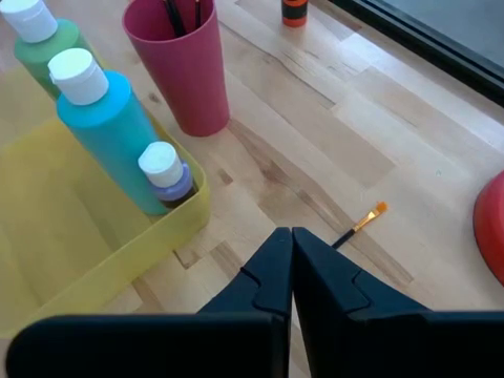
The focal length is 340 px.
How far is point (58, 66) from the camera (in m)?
0.197
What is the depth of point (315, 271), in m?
0.079
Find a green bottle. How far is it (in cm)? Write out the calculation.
Location: (50, 36)
Opposite edges: (18, 59), (62, 19)
Size in the image = sqrt((62 - 18)^2 + (59 - 19)^2) = 59 px
Real size: about 4.4 cm
Distance from the camera = focal length * real size / size in the image = 340 * 4.4 / 59 = 25.4 cm
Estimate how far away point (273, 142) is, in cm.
36.0
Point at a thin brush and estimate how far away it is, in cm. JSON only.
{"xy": [382, 208], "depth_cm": 31.5}
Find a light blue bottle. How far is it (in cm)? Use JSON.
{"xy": [100, 110], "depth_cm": 21.0}
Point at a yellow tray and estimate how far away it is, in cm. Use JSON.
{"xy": [53, 240], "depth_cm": 32.3}
